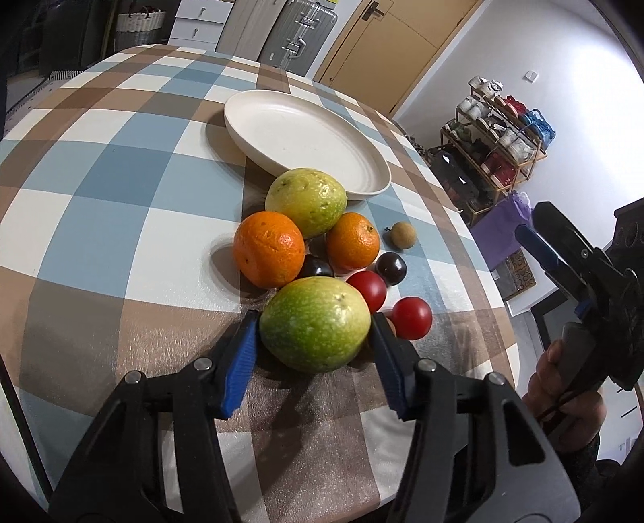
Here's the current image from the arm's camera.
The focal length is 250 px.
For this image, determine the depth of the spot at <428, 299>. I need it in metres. The camera is 0.215 metres from the spot at <428, 299>.
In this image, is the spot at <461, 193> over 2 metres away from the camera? no
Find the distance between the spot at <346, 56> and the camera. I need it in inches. Estimated at 65.6 inches.
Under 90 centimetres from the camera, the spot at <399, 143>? yes
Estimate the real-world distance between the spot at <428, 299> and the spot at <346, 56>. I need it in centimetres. Estimated: 228.7 centimetres.
